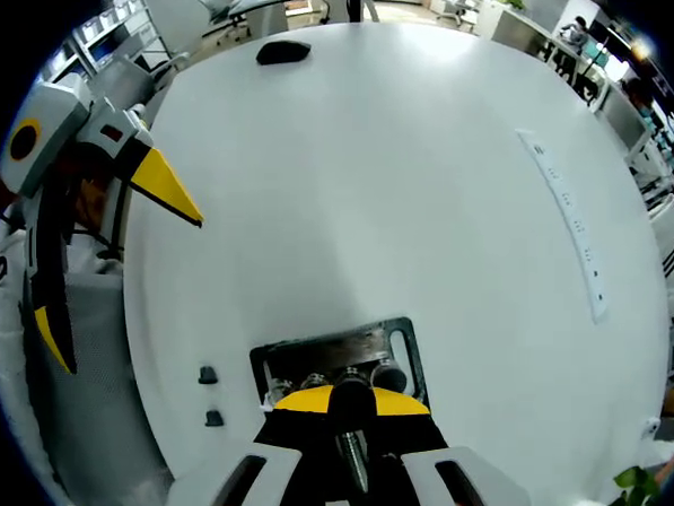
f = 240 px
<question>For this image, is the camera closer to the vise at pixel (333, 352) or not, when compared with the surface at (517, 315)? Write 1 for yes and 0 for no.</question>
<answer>1</answer>
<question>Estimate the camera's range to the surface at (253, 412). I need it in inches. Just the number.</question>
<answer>6.6</answer>
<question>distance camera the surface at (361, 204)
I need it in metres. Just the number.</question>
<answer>0.219</answer>
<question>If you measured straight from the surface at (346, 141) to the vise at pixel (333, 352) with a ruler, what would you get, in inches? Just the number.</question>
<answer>8.4</answer>
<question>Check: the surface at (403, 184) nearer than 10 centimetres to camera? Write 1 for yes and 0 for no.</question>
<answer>0</answer>
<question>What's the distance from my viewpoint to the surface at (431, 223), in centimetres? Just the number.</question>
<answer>21.2</answer>
